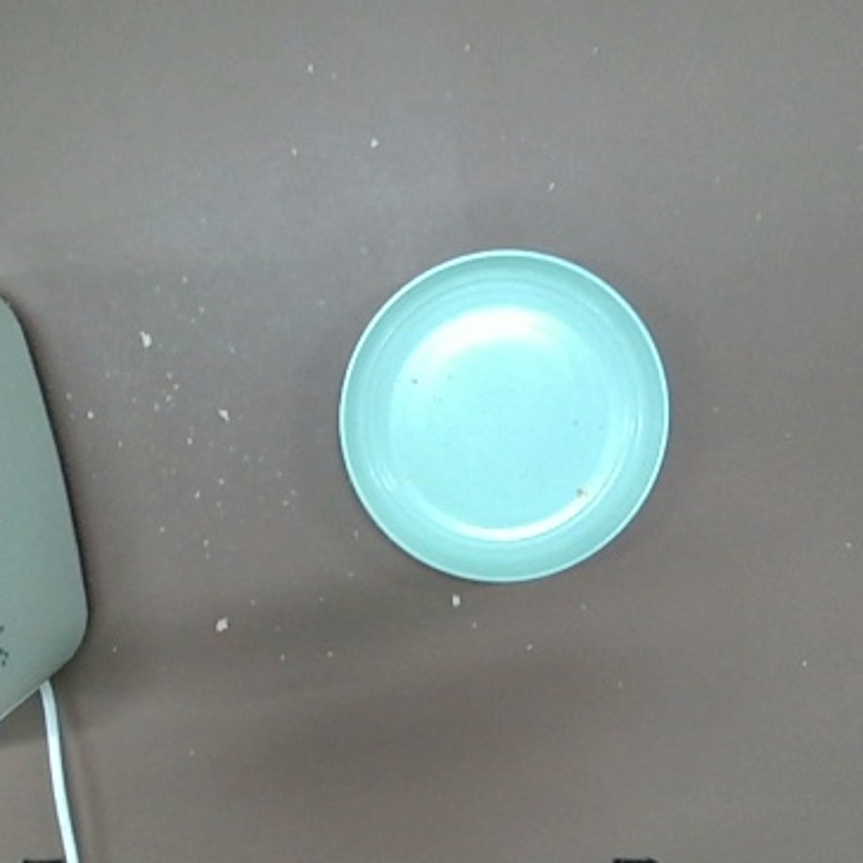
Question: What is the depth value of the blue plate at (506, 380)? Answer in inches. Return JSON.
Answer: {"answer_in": 22.2}

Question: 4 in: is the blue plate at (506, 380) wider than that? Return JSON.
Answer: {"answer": true}

